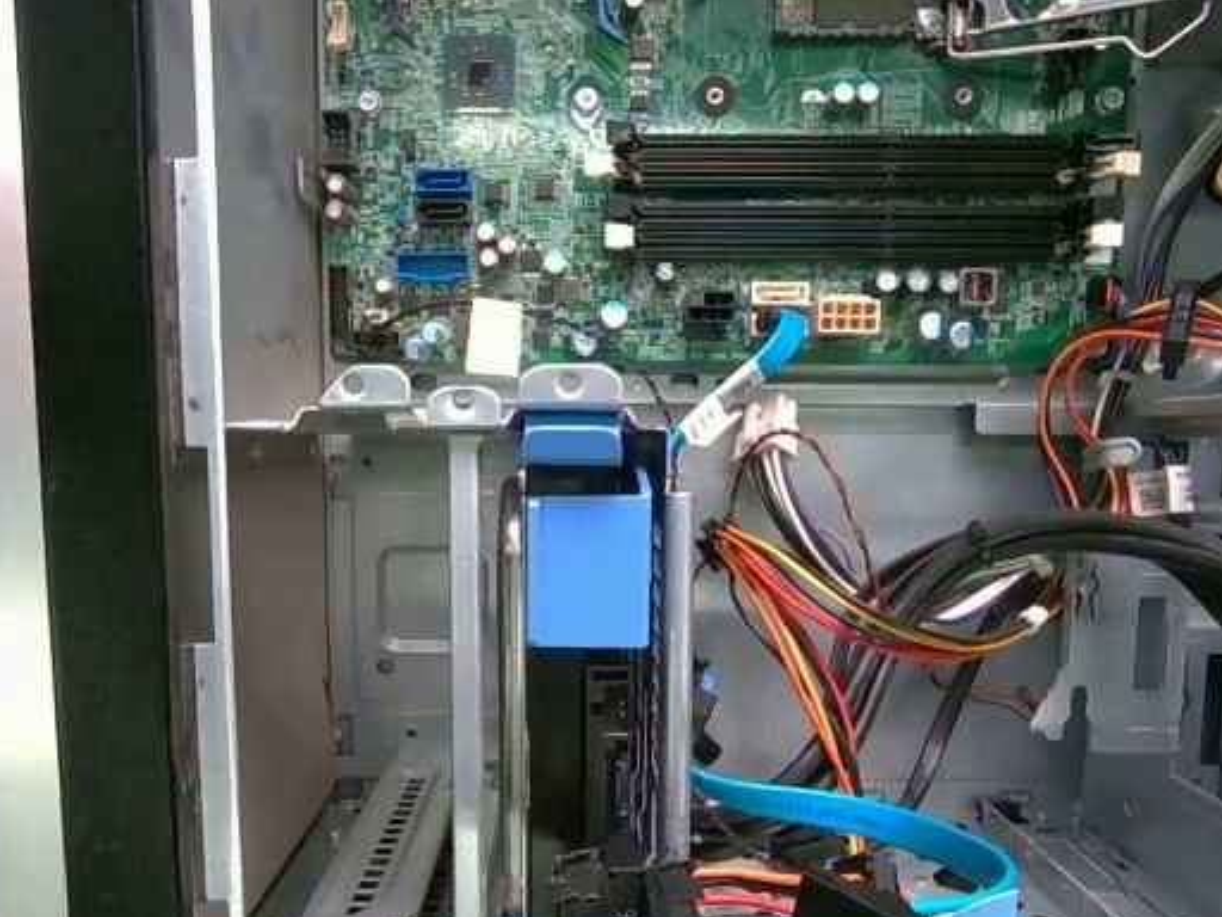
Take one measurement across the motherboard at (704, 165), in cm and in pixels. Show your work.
Physical span ~ 23.8 cm
Opposite edges: (323, 165), (1137, 165)
Span in the image = 1137 - 323 = 814 px
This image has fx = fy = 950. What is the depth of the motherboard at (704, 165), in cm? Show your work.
Depth = focal length * physical span / span in the image = 950 * 23.8 / 814 = 27.8 cm
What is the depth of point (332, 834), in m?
0.29
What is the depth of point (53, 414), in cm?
14.4
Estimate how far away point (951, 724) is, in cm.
30.6
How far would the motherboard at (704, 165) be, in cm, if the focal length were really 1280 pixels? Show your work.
Depth = focal length * physical span / span in the image = 1280 * 23.8 / 814 = 37.4 cm
